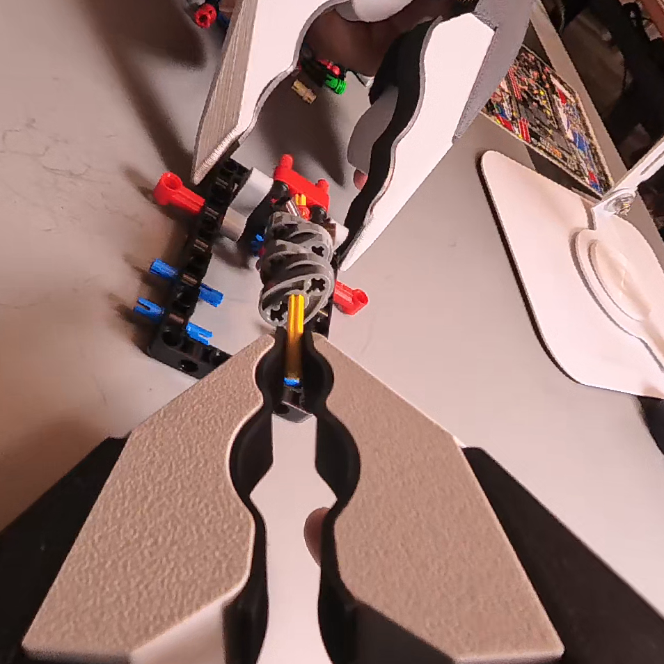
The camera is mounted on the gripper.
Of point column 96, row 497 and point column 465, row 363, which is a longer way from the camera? Point column 465, row 363 is the farther one.
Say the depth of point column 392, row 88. Around 24.5 cm.
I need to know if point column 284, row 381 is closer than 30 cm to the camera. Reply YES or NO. YES
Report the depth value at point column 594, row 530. About 25.8 cm from the camera.
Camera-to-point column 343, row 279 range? Close to 23.5 cm.
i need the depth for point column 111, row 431 Point column 111, row 431 sits about 14.4 cm away.
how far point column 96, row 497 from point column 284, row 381 Around 5.4 cm, point to point.
